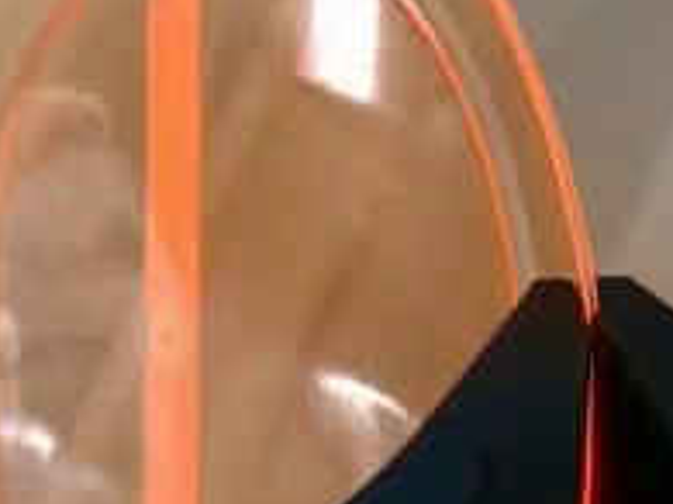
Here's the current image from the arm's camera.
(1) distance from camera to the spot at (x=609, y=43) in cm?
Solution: 20.3 cm.
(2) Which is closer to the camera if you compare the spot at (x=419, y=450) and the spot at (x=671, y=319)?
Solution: The spot at (x=419, y=450).
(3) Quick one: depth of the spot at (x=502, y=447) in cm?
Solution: 7.1 cm.
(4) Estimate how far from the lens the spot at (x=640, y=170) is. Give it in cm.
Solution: 19.6 cm.
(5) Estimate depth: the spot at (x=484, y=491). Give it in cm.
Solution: 6.6 cm.
